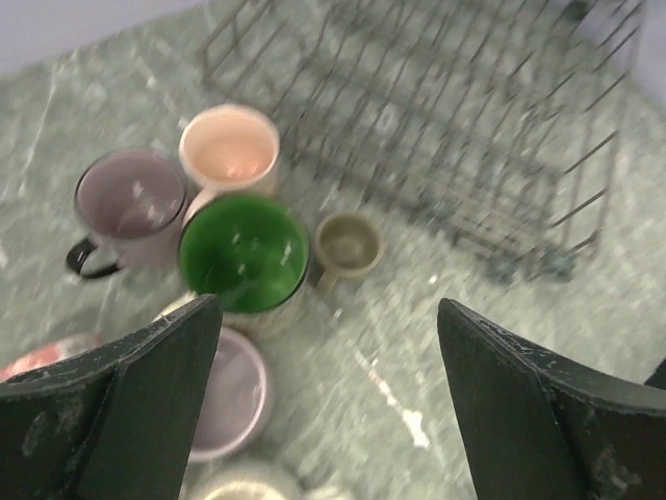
Depth of point (142,140) minus depth of point (28,256), in mm?
65 millimeters
Point (276,467) — depth, in mm?
356 millimeters
At what distance from the camera does point (605,75) appear, in mm?
609 millimeters
